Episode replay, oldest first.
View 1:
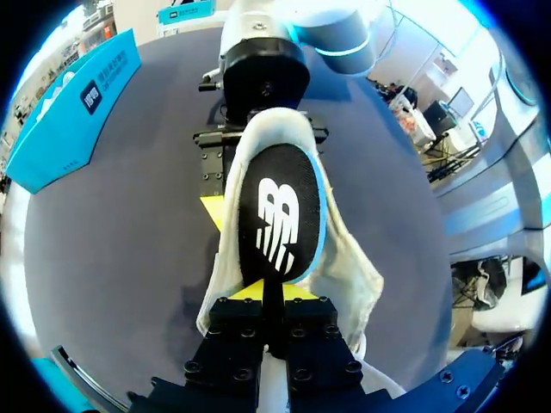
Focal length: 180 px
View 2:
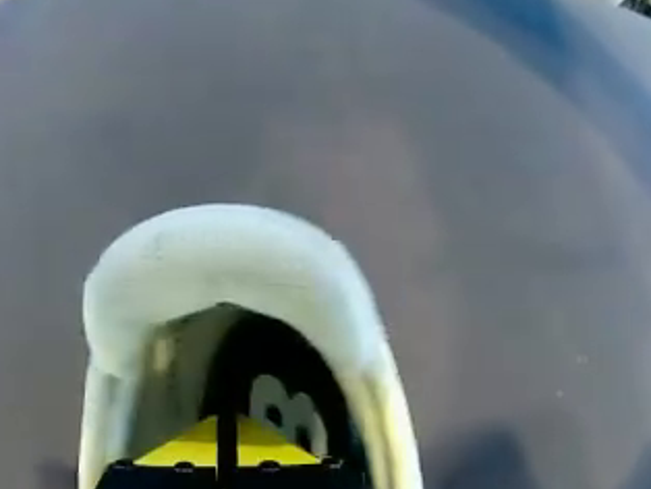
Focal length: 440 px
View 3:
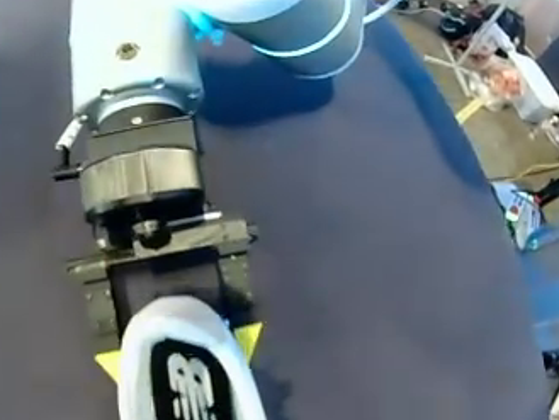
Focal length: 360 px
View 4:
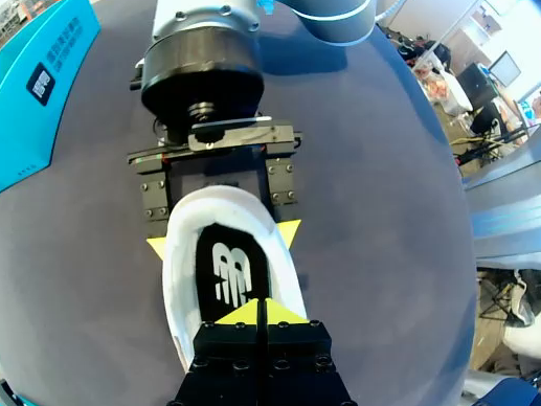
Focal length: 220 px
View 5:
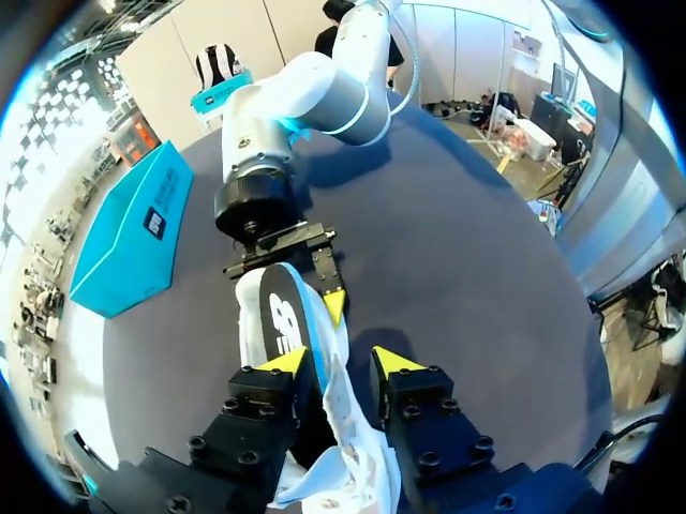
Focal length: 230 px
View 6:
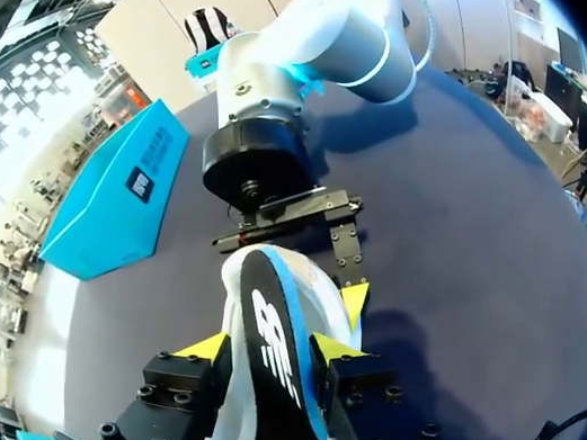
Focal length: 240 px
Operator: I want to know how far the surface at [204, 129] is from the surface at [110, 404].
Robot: As the crow flies, the surface at [204, 129] to the surface at [110, 404] is 62.1 centimeters.
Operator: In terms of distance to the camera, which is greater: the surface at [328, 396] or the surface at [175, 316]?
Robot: Of the surface at [328, 396] and the surface at [175, 316], the more distant from the viewpoint is the surface at [175, 316].
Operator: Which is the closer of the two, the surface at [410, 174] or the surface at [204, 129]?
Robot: In the comparison between the surface at [410, 174] and the surface at [204, 129], the closer to the camera is the surface at [410, 174].
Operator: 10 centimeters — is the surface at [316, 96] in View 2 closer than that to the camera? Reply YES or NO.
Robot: NO
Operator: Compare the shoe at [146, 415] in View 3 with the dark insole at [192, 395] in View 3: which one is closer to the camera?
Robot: Weighing the shoe at [146, 415] in View 3 against the dark insole at [192, 395] in View 3 for camera distance, the nearer is the shoe.
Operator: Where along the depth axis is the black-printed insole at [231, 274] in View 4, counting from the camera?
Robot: From the look of it, the black-printed insole at [231, 274] in View 4 is 16.3 centimeters from the camera.
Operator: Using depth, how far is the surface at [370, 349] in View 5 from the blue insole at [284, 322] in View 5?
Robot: The surface at [370, 349] in View 5 and the blue insole at [284, 322] in View 5 sit about 12.8 centimeters from each other.
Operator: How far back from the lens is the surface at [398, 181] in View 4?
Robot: The picture puts the surface at [398, 181] in View 4 at a depth of 25.4 centimeters.
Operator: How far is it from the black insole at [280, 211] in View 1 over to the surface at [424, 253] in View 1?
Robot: Measured point to point, the black insole at [280, 211] in View 1 and the surface at [424, 253] in View 1 are 28.5 centimeters apart.
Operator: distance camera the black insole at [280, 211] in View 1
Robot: The camera is separated from the black insole at [280, 211] in View 1 by 10.5 centimeters.
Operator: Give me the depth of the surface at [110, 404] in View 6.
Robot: The estimated depth of the surface at [110, 404] in View 6 from the camera is 19.5 centimeters.
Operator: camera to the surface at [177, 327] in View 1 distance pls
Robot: Looking through the camera, the surface at [177, 327] in View 1 is about 14.5 centimeters away.
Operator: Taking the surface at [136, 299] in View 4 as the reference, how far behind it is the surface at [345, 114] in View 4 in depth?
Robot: Behind the surface at [136, 299] in View 4, at a greater camera distance, sits the surface at [345, 114] in View 4, by 8.7 centimeters.
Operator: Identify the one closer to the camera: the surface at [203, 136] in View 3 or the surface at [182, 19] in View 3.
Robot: Checking the surface at [203, 136] in View 3 against the surface at [182, 19] in View 3, the one with less depth is the surface at [182, 19] in View 3.
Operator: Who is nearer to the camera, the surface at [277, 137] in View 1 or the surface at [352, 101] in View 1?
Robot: Measured from the camera, the closer of the surface at [277, 137] in View 1 and the surface at [352, 101] in View 1 is the surface at [277, 137] in View 1.
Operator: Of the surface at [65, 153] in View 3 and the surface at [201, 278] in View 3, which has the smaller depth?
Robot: Comparing the surface at [65, 153] in View 3 with the surface at [201, 278] in View 3, the nearer to the camera is the surface at [65, 153] in View 3.
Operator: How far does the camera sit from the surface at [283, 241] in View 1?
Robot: In camera coordinates, the surface at [283, 241] in View 1 has a depth of 10.5 centimeters.
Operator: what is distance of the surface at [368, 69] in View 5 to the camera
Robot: The depth of the surface at [368, 69] in View 5 is 24.8 centimeters.
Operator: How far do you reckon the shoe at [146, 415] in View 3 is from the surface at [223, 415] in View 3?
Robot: The actual distance between the shoe at [146, 415] in View 3 and the surface at [223, 415] in View 3 is close to 5.9 centimeters.
